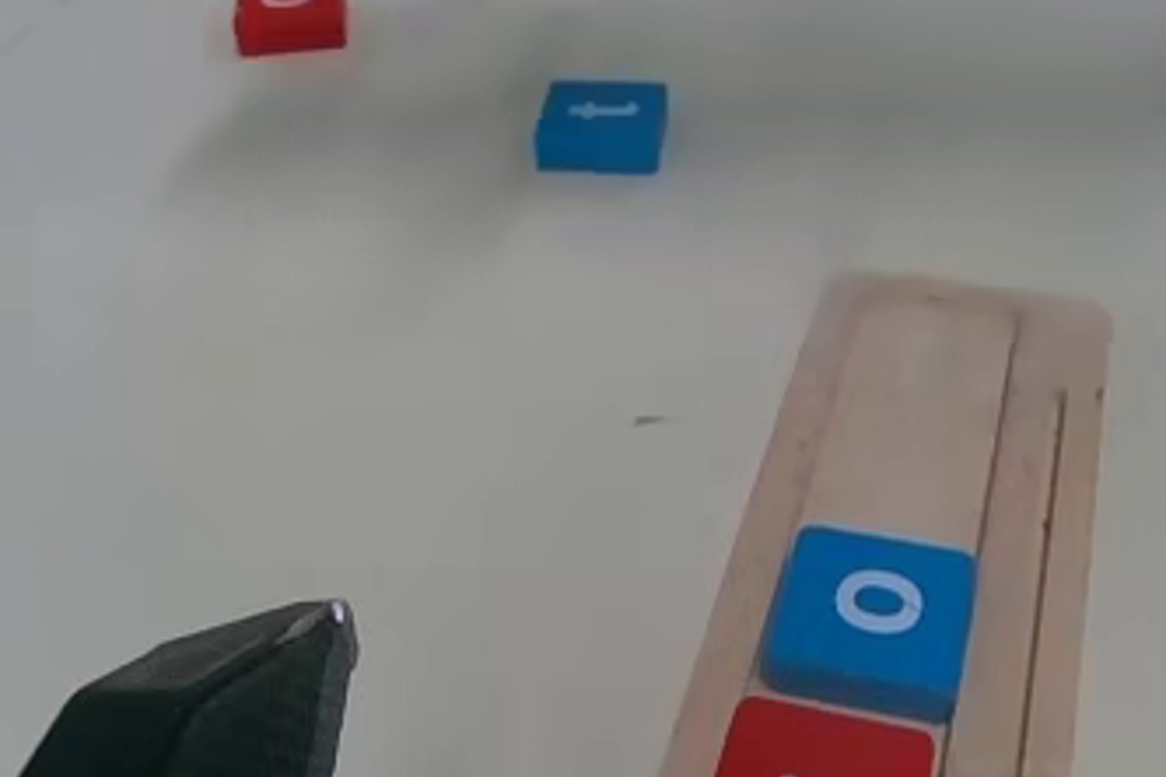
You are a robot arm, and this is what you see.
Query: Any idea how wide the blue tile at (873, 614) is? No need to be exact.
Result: Approx. 3 cm
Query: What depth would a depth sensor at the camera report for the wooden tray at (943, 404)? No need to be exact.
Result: Approx. 25 cm
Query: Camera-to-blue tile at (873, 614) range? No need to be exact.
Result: Approx. 21 cm
